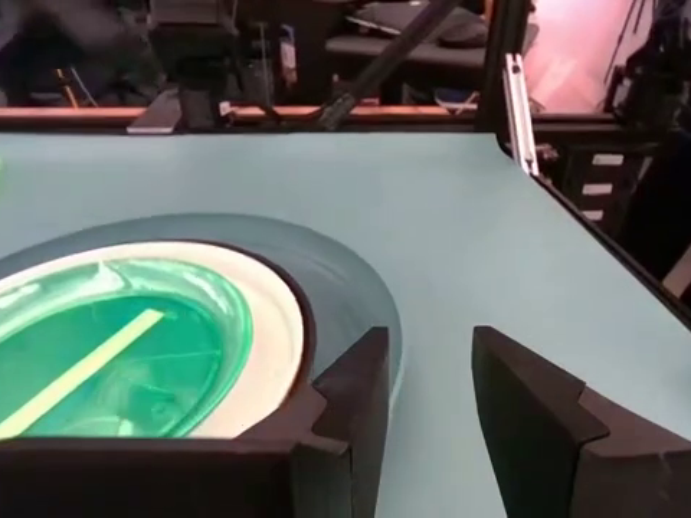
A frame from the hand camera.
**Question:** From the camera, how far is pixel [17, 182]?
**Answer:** About 47.0 centimeters

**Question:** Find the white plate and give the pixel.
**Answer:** [282, 324]

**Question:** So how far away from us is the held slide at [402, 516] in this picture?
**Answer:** This photo doesn't show any held slide.

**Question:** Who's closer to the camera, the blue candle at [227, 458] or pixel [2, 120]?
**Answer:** There isn't a blue candle in this view.

